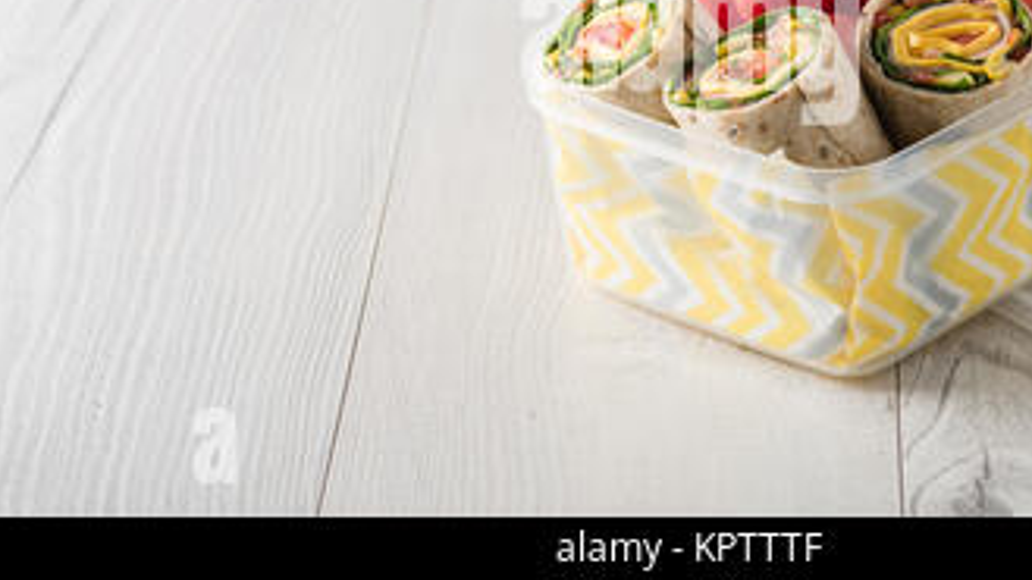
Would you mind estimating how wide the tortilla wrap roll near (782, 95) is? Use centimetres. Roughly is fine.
Roughly 4 cm
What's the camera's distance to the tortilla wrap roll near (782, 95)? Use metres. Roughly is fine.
Roughly 0.93 m
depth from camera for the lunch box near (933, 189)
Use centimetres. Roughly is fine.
Roughly 94 cm
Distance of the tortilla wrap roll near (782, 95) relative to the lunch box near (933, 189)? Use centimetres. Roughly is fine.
Roughly 5 cm
